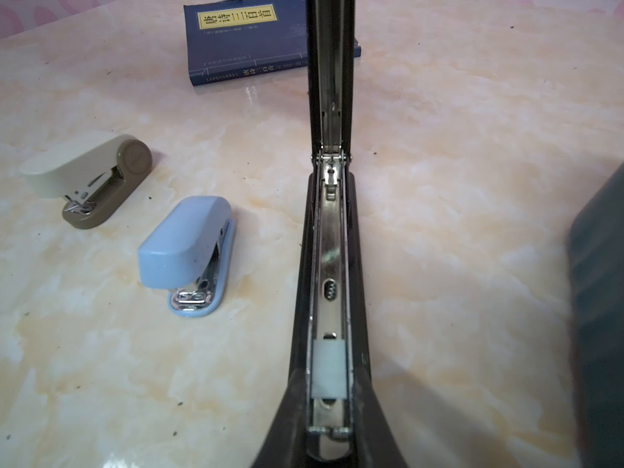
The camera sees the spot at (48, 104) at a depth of 11.0 inches.
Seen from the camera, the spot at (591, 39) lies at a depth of 11.3 inches.
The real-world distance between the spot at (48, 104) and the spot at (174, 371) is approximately 12.2 inches.
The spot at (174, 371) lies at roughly 5.0 inches from the camera.
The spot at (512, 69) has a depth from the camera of 10.2 inches.
